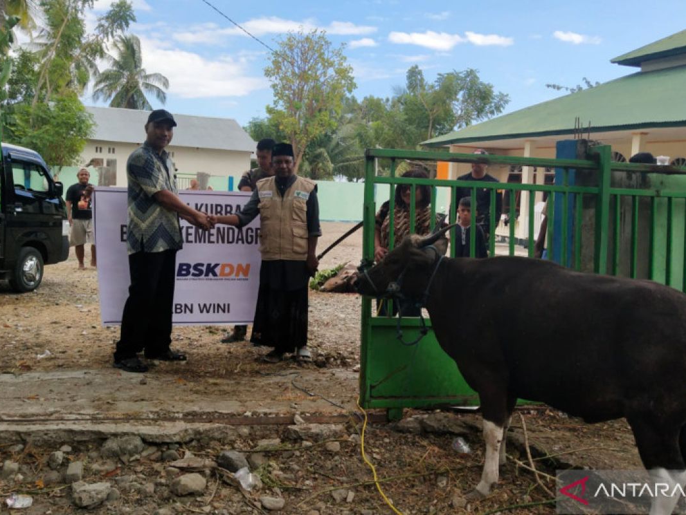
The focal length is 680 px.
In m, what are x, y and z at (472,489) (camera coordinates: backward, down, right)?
(-3.80, 1.30, 0.73)

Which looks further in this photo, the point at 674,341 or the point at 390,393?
the point at 390,393

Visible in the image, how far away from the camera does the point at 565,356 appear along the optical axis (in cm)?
346

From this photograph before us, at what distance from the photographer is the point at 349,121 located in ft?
174

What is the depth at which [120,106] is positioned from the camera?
151 feet

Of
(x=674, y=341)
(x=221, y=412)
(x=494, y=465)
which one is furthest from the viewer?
(x=221, y=412)

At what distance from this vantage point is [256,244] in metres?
6.49

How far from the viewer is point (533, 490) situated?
383 centimetres

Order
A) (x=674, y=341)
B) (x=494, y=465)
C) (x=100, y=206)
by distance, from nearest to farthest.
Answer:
(x=674, y=341) → (x=494, y=465) → (x=100, y=206)

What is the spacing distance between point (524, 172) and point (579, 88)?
2695cm

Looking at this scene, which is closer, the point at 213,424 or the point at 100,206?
the point at 213,424

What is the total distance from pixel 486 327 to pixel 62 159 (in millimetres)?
26036

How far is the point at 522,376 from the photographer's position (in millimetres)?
3645

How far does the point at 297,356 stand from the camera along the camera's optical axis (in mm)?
6086

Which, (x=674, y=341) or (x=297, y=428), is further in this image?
(x=297, y=428)

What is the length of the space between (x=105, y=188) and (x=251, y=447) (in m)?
2.96

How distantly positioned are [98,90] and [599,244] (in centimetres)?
4559

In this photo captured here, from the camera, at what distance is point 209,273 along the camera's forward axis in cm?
639

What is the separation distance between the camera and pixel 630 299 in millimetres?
3315

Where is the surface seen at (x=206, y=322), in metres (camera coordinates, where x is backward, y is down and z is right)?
(-6.41, 0.62, -1.29)

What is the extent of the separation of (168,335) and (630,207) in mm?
3911

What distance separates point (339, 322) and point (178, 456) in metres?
4.37

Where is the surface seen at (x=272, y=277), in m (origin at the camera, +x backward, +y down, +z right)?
(-5.82, 0.17, -0.60)
